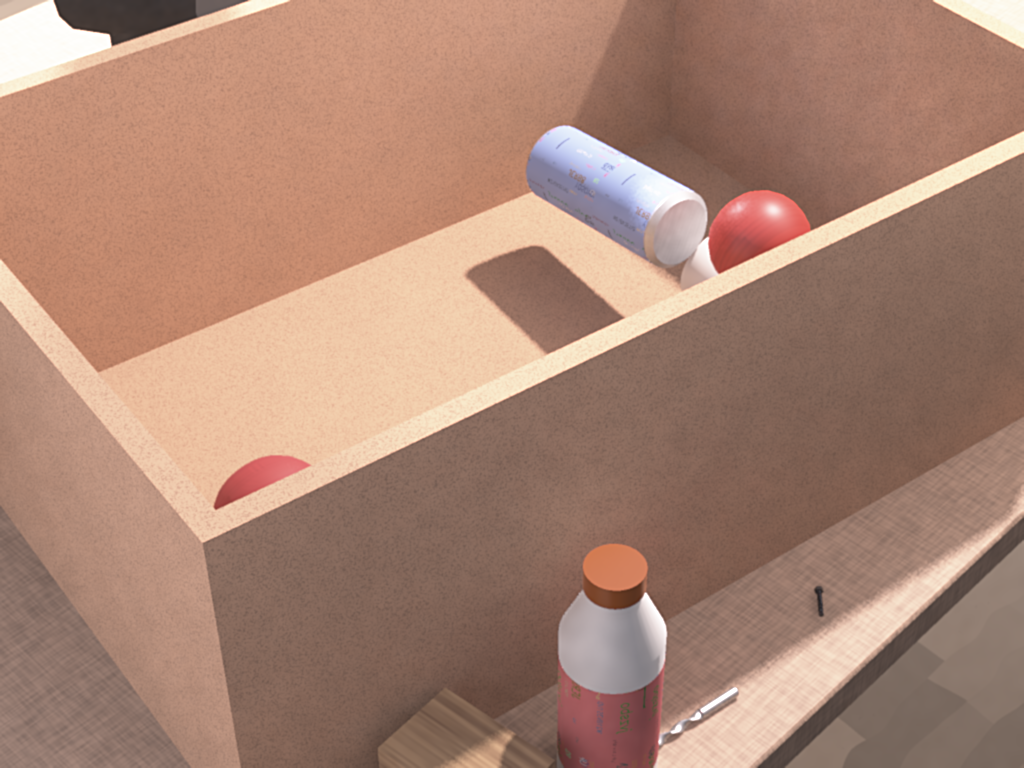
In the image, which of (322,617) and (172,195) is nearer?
(322,617)

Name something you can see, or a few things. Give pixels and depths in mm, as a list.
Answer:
- bottle (610,666): 845 mm

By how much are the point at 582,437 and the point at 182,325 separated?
0.419 m

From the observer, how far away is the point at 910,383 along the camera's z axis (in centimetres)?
103.1

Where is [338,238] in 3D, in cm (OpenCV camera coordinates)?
(-12.0, -10.1, 124.0)

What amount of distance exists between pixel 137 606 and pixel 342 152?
1.356 ft

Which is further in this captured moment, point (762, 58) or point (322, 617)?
point (762, 58)

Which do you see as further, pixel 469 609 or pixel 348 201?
pixel 348 201

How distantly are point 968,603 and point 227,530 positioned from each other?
1.500 metres

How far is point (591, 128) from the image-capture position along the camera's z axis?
133.4cm

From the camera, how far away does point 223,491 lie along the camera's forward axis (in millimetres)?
1003

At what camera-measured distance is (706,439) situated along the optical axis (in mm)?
935

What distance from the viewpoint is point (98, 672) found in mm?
983

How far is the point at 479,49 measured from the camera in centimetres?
122.5

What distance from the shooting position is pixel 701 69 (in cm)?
132.3

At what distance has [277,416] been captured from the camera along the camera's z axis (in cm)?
114.1

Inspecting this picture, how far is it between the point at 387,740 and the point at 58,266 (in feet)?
1.323

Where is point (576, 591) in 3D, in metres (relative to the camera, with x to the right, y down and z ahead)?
(0.034, 0.108, 0.938)
